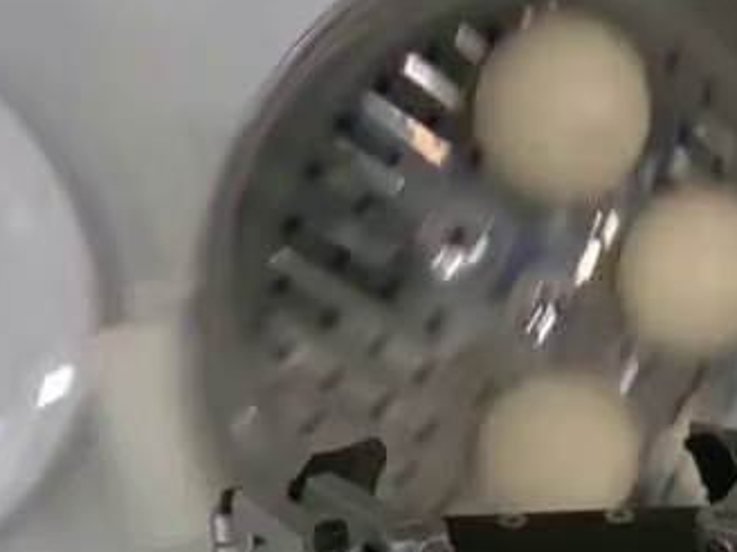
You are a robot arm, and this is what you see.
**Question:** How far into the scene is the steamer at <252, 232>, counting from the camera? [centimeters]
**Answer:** 30.8 cm

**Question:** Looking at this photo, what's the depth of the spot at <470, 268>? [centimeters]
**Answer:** 32.5 cm

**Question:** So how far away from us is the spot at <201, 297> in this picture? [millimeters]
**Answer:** 254 mm

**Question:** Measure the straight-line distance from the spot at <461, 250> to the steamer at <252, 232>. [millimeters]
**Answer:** 88 mm

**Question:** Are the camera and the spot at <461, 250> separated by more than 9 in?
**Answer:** Yes

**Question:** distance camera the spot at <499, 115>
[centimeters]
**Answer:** 28.7 cm

